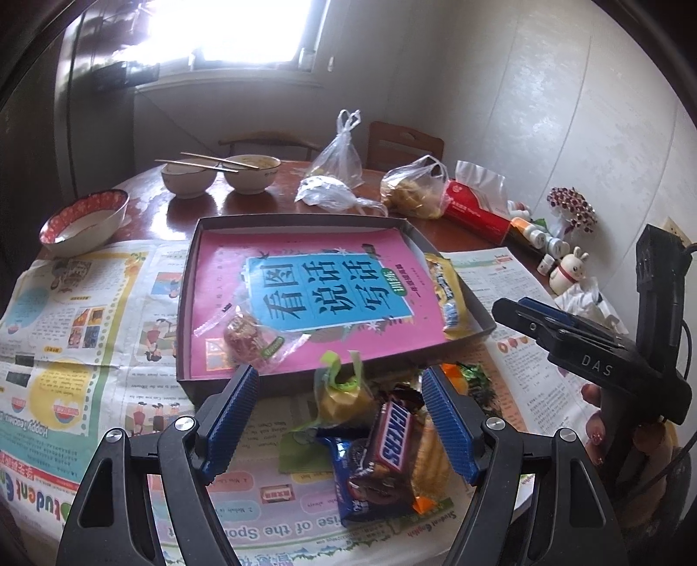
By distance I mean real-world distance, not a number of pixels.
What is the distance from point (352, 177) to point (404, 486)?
1.763 ft

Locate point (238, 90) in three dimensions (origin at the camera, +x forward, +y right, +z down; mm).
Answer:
(886, -481, -951)

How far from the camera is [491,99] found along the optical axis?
0.819 m

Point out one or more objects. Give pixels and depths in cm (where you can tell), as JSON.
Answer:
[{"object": "clear-wrapped sweet", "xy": [244, 340]}, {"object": "Oreo pack", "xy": [349, 488], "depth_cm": 13.5}, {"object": "yellow twist-wrapped sweet", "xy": [340, 392], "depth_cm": 16.8}]

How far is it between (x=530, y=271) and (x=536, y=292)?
12.3 cm

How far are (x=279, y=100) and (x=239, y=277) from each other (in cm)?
117.7

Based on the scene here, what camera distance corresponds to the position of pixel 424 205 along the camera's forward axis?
50.8 cm

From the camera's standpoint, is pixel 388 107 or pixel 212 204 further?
pixel 388 107

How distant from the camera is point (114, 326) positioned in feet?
0.636

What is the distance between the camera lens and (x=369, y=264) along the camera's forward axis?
1.117 feet

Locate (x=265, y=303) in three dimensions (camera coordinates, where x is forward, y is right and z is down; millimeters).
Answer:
(257, -76, 5)

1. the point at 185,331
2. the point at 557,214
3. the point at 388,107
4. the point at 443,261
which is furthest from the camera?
the point at 388,107

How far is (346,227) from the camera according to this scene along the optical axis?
0.379 metres

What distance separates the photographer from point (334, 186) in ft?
1.389

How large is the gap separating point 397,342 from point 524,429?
0.174 meters

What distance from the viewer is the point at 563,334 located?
112mm

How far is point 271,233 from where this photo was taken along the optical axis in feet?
1.123

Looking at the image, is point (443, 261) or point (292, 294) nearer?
point (292, 294)
